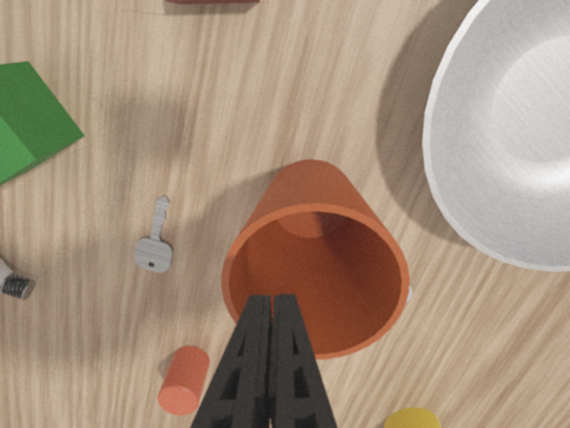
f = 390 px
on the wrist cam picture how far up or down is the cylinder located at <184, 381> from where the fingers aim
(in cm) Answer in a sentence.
The up/down move of the end effector in its own frame that lines it up with the cylinder located at <184, 381> is 13 centimeters down.

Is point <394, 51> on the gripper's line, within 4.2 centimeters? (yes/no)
no

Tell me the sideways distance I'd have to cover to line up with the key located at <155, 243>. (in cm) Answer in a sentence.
To line the gripper up with the key located at <155, 243>, it needs to move 8 centimeters left.

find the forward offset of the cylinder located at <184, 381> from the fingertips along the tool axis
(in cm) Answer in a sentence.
The remaining forward travel before the fingers are even with the cylinder located at <184, 381> is 10 centimeters.

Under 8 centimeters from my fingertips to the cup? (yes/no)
no

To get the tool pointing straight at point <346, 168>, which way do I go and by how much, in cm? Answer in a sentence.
Lining up the fingers on point <346, 168> means moving them 4 centimeters right and 1 centimeter up.

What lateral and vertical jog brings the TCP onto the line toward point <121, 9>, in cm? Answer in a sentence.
To center point <121, 9> on the tool axis, the gripper moves 8 centimeters left and 9 centimeters up.

